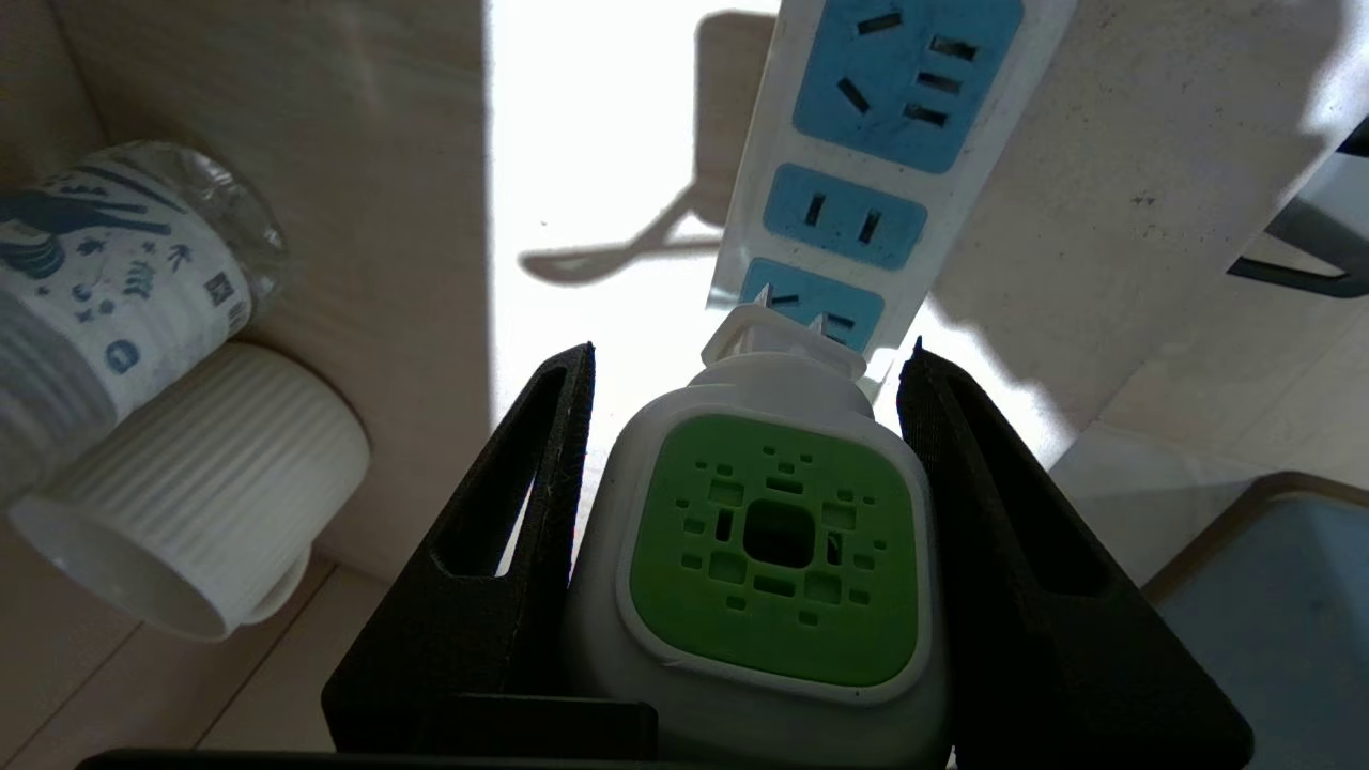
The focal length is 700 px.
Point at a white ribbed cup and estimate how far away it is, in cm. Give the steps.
Pixel: (202, 480)
Endpoints: (96, 595), (345, 406)
Size in the image = sqrt((345 - 96)^2 + (595 - 406)^2) = 313 px
Physical size: about 12.8 cm
Distance = focal length * physical size / size in the image = 700 * 12.8 / 313 = 28.6 cm
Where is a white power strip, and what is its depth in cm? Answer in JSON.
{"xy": [856, 139], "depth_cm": 14.7}
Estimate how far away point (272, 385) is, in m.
0.296
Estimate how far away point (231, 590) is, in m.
0.262
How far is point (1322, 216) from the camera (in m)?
0.612
